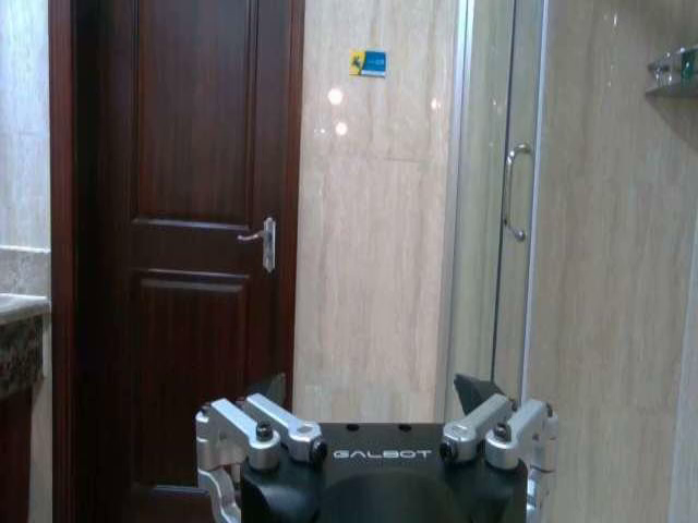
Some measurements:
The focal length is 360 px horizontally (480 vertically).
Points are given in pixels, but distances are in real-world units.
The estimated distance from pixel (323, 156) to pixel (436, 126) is 0.4 m.
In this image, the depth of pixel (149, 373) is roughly 1.3 m.
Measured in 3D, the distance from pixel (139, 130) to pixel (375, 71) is 0.9 m.
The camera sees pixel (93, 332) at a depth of 1.3 m.
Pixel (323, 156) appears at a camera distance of 1.2 m.
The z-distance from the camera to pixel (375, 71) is 1.2 m.
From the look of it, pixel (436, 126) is 1.2 m from the camera.
